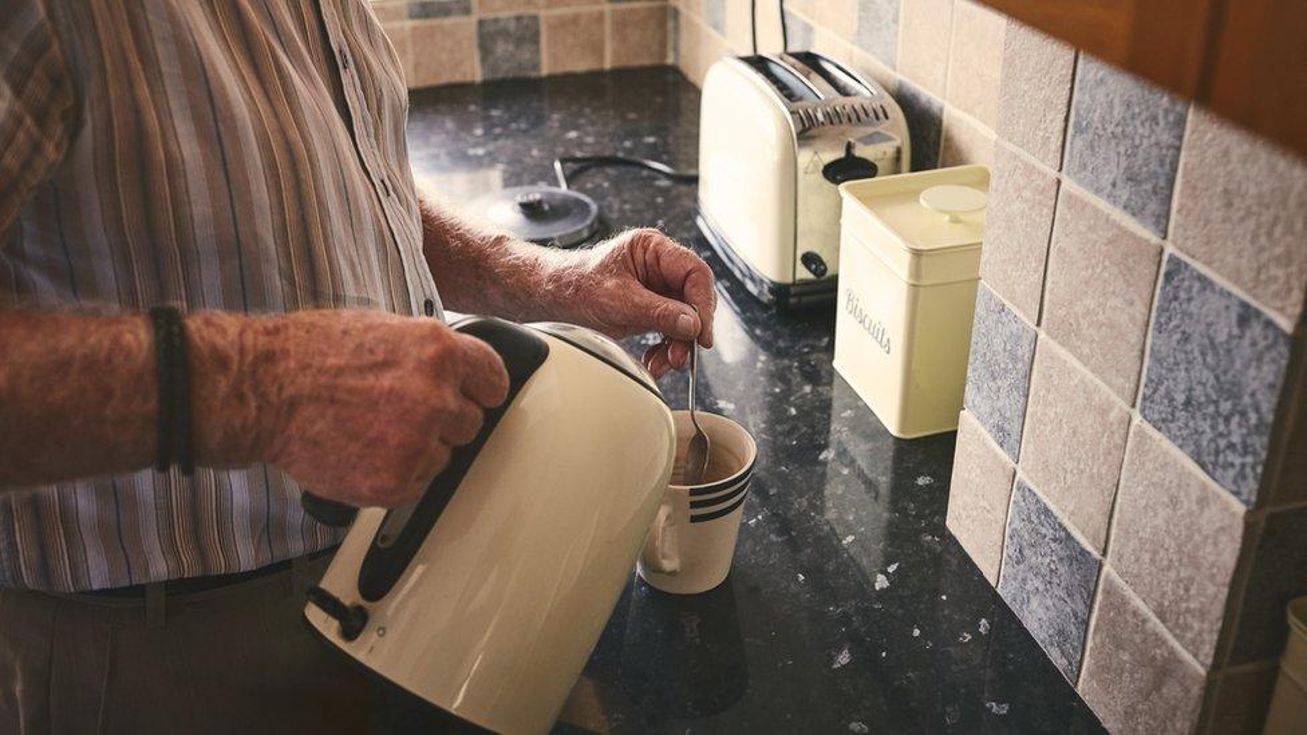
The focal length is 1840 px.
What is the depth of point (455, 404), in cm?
84.1
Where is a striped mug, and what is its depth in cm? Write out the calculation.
Location: (701, 510)
Endpoints: (675, 593), (729, 419)
Size in the image = √((729 − 675)² + (593 − 419)²) = 182 px
True size ≈ 10.5 cm
Depth = focal length × true size ÷ size in the image = 1840 × 10.5 ÷ 182 = 106.2 cm
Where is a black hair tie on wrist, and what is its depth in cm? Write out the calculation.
Location: (173, 391)
Endpoints: (168, 307), (182, 473)
Size in the image = √((182 − 168)² + (473 − 307)²) = 167 px
True size ≈ 7.6 cm
Depth = focal length × true size ÷ size in the image = 1840 × 7.6 ÷ 167 = 83.7 cm
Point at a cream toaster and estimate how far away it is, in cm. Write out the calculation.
Location: (789, 166)
Endpoints: (762, 300), (810, 54)
Size in the image = √((810 − 762)² + (300 − 54)²) = 251 px
True size ≈ 18.7 cm
Depth = focal length × true size ÷ size in the image = 1840 × 18.7 ÷ 251 = 137.1 cm
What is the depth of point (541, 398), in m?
0.872
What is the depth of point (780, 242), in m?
1.359
